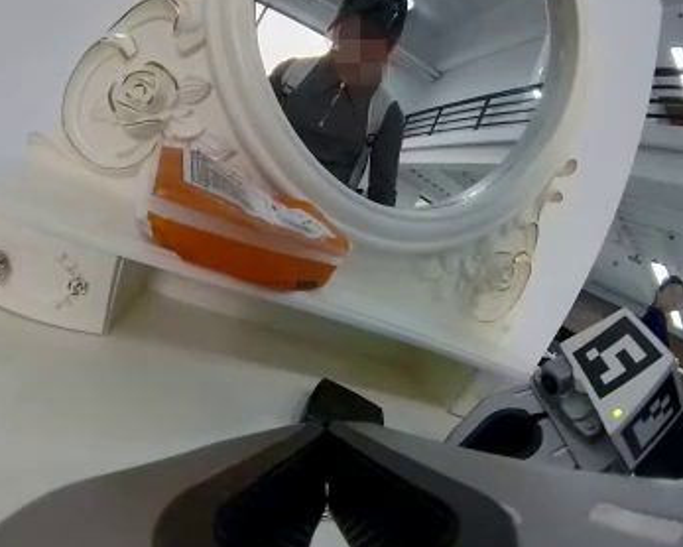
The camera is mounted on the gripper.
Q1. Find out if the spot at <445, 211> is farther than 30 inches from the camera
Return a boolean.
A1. False

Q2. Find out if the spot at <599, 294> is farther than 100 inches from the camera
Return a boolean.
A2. True

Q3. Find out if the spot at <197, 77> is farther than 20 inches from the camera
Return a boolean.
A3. False

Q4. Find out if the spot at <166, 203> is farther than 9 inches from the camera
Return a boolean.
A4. False

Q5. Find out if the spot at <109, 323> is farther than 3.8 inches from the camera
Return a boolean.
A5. True

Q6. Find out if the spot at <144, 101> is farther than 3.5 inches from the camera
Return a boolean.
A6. True

